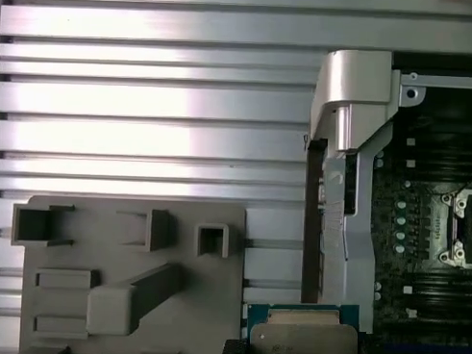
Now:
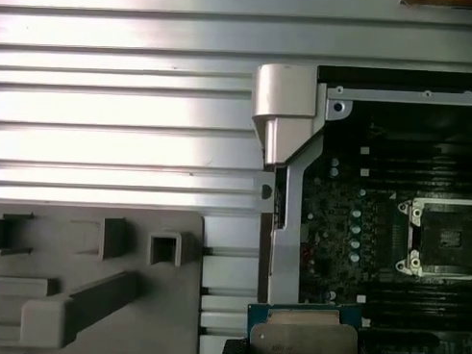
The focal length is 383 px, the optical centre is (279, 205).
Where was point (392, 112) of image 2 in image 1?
[459, 99]
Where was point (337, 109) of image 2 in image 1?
[410, 95]
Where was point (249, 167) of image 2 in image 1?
[288, 159]
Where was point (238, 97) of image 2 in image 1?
[280, 89]
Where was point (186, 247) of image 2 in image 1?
[231, 238]
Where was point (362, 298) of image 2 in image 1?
[409, 289]
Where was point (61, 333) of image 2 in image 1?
[127, 320]
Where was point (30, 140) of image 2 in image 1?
[71, 132]
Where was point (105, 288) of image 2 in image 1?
[156, 278]
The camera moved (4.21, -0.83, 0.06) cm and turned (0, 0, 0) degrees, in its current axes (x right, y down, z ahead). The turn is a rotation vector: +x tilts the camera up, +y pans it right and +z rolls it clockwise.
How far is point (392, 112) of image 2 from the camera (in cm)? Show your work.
In image 1: (459, 99)
Lens distortion: small
Corrected for the turn = (459, 99) rotated by (0, 0, 0) degrees = (459, 99)
Parallax in x = 459 - 392 = 67 px
Pixels from centre = 459 - 279 = 180 px
Depth = (focal length × move right - pixels from centre × move ahead) / parallax = (383 × 4.21 - 180 × 0.06) / 67 = (1612.43 - 10.8) / 67 = 1601.63 / 67 = 23.9 cm
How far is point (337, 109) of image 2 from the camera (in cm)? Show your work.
In image 1: (410, 95)
Lens distortion: small
Corrected for the turn = (410, 95) rotated by (0, 0, 0) degrees = (410, 95)
Parallax in x = 410 - 337 = 73 px
Pixels from centre = 410 - 279 = 131 px
Depth = (focal length × move right - pixels from centre × move ahead) / parallax = (383 × 4.21 - 131 × 0.06) / 73 = (1612.43 - 7.86) / 73 = 1604.57 / 73 = 22.0 cm
